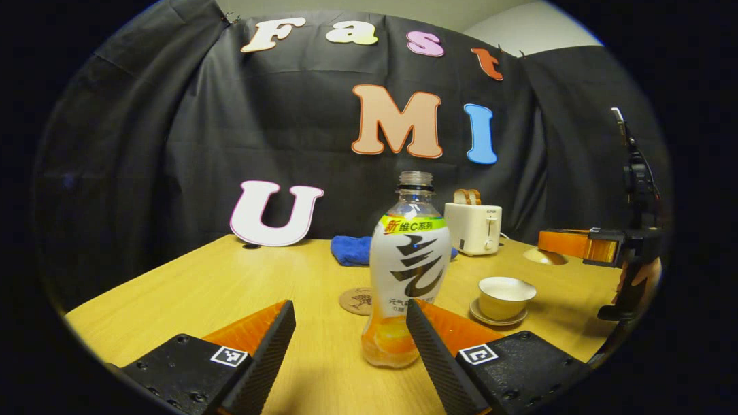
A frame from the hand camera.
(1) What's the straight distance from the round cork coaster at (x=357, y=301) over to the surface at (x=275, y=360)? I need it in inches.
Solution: Estimated: 9.2 inches.
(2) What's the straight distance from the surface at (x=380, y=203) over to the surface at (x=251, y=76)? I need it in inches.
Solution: Estimated: 30.9 inches.
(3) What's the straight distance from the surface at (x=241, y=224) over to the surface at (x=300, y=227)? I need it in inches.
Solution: Estimated: 7.6 inches.
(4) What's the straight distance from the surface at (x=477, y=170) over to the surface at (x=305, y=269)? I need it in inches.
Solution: Estimated: 30.4 inches.
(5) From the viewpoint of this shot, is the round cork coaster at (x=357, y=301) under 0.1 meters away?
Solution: no
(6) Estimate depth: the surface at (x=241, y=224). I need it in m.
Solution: It's roughly 0.593 meters from the lens.
